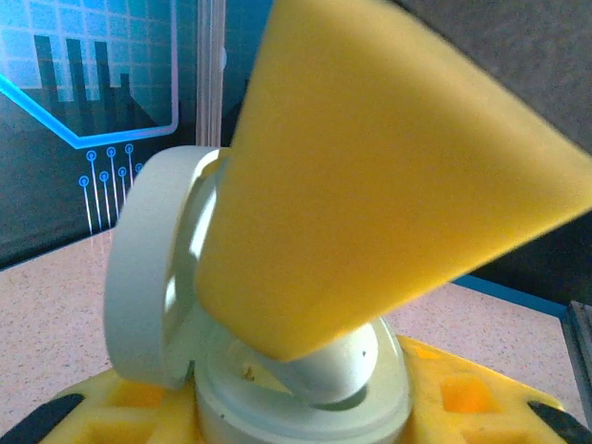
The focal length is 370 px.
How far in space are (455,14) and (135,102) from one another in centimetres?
70.9

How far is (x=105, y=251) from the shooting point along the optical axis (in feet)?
1.88

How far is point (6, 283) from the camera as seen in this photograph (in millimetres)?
478

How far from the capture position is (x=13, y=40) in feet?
1.53

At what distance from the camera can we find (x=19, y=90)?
0.49 metres

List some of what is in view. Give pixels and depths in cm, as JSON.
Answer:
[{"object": "glossy whitish earbud", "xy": [340, 366], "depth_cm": 5.0}, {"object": "pale round charging case", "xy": [280, 415], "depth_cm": 5.3}]

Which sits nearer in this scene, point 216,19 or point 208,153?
point 208,153

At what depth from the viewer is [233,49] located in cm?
73.0

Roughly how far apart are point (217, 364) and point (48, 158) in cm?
60.7

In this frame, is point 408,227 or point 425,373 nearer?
point 408,227

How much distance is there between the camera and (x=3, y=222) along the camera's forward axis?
1.680 feet

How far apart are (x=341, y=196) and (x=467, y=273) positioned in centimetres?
69.6

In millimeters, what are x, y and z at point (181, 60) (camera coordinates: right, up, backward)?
(-218, 309, -709)

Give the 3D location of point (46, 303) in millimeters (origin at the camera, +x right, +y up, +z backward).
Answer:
(-306, -99, -452)

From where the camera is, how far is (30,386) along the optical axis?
34.6cm

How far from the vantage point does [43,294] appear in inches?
18.35

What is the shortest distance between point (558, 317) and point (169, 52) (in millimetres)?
794

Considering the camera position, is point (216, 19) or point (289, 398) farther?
point (216, 19)
